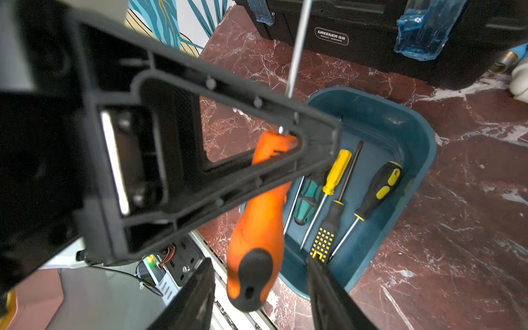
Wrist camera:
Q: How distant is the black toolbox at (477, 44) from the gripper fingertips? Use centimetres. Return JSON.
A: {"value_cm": 28.2}
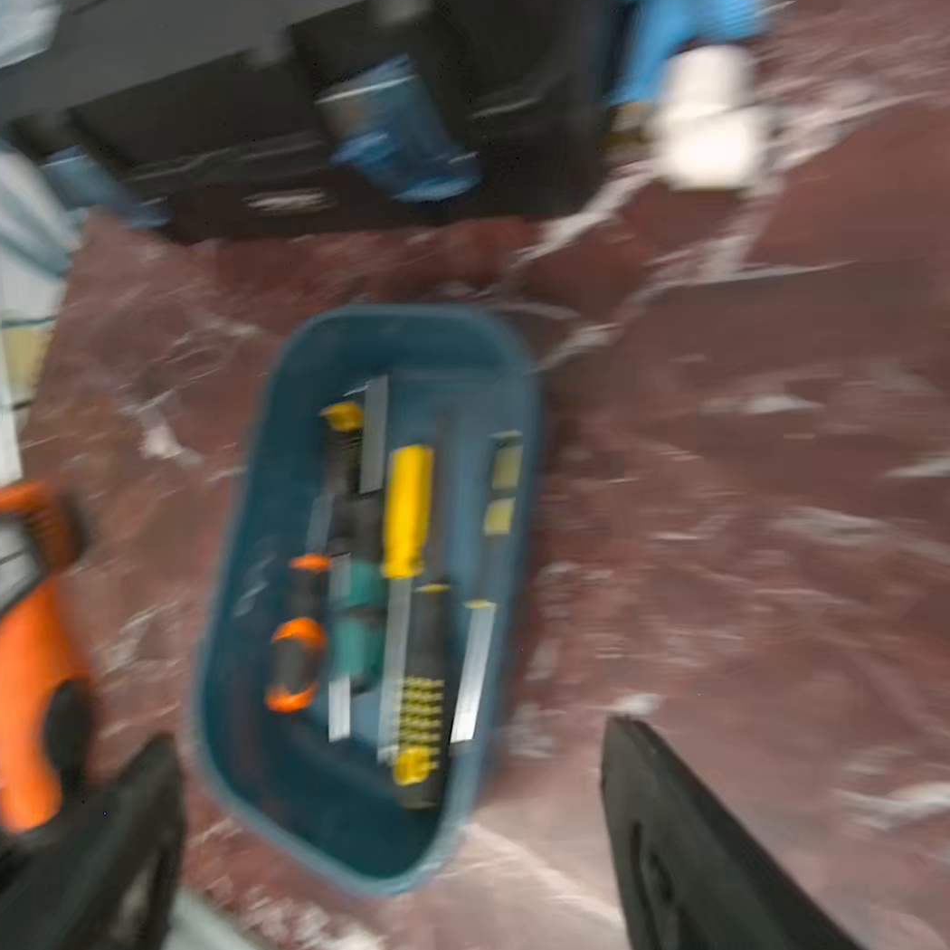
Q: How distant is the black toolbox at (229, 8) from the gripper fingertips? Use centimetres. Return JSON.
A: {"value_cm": 28.9}
